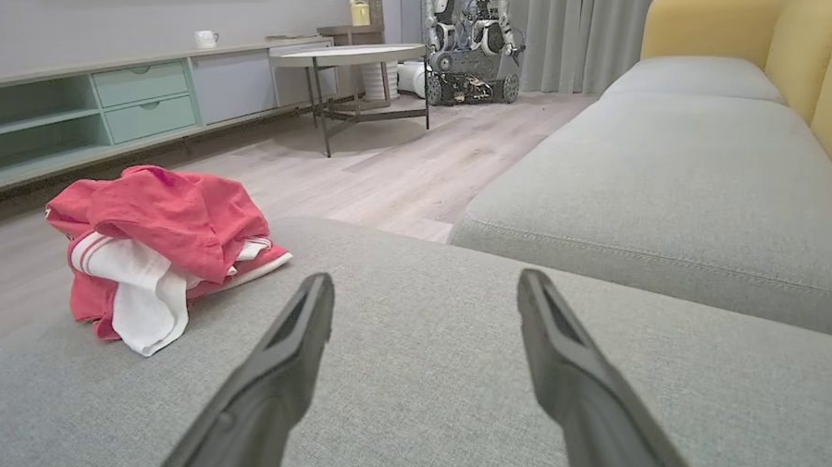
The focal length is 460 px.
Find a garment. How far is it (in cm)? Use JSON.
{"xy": [165, 229], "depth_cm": 38.3}
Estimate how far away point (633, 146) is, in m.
0.84
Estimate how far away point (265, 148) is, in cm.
246.0
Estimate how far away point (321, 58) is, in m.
2.08
